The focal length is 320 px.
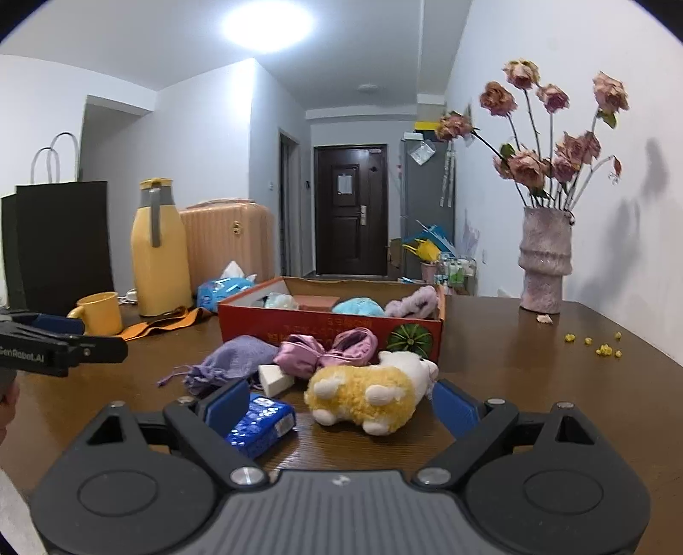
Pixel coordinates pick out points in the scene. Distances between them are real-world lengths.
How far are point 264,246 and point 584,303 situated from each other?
920 millimetres

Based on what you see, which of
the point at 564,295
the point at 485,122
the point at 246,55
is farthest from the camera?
the point at 246,55

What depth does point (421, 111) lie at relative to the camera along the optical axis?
130.84 inches

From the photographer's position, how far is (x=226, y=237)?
72.8 cm

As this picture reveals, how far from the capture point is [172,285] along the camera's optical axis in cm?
64.4

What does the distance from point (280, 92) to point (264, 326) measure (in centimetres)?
397.2

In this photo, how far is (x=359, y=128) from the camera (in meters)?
4.486

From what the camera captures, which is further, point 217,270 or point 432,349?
point 217,270

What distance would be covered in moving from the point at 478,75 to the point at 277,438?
2.350 meters

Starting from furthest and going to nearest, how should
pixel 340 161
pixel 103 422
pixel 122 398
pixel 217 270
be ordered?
pixel 340 161
pixel 217 270
pixel 122 398
pixel 103 422

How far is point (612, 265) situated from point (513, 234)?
0.851 m

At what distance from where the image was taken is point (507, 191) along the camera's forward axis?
4.627 ft

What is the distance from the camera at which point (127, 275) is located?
3.324 m

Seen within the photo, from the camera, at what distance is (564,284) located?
2.821 feet

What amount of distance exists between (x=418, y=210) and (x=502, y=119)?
1766 mm

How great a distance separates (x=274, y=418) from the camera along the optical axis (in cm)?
26.5

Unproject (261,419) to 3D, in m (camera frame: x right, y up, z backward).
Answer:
(-0.071, -0.097, -0.261)

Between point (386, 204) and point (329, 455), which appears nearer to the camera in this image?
point (329, 455)

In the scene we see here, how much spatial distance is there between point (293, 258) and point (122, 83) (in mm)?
3282

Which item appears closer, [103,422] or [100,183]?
[103,422]

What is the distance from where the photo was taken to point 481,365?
409 millimetres

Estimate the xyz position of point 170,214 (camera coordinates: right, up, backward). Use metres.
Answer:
(-0.390, 0.212, -0.620)

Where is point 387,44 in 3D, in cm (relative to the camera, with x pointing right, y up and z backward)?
(44.1, 258.9, -228.8)
